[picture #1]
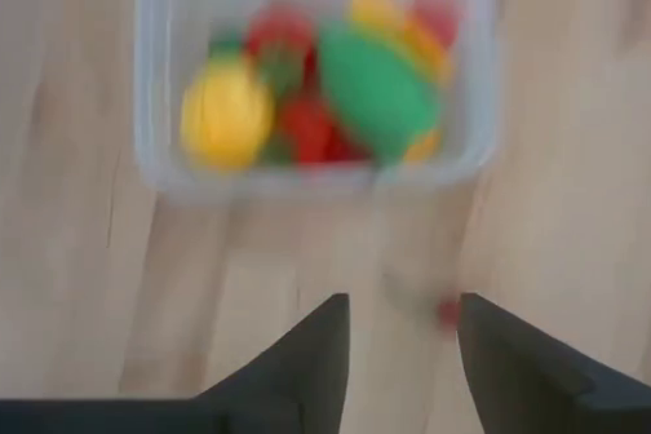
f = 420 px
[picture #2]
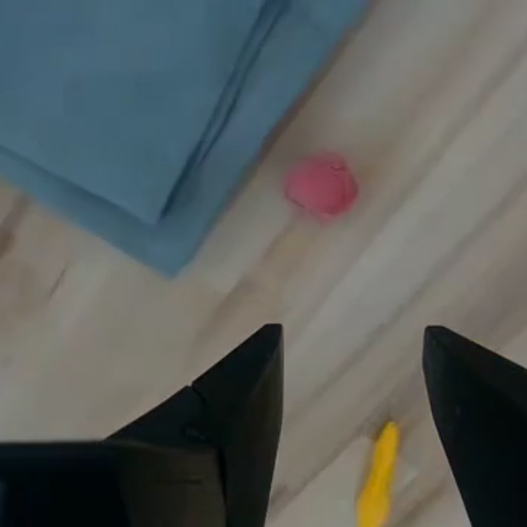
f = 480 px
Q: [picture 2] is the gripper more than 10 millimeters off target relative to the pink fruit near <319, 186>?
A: yep
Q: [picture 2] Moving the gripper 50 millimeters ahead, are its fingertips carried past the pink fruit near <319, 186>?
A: nope
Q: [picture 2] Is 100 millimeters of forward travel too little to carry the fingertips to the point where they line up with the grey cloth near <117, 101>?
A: nope
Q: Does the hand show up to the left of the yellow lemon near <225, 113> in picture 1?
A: nope
